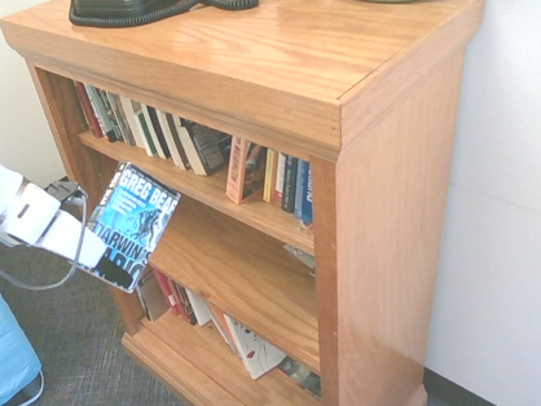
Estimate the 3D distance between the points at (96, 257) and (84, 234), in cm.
3.4
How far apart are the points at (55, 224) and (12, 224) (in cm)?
5.5
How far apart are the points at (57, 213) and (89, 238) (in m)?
0.051
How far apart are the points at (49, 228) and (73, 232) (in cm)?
3.0
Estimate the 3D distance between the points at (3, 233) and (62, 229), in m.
0.079
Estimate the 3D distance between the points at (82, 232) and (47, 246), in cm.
4.5
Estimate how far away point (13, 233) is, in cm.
63.6
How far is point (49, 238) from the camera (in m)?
0.634
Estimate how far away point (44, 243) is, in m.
0.632
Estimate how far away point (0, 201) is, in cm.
64.4
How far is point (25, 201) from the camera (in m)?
0.661
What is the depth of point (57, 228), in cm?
63.9
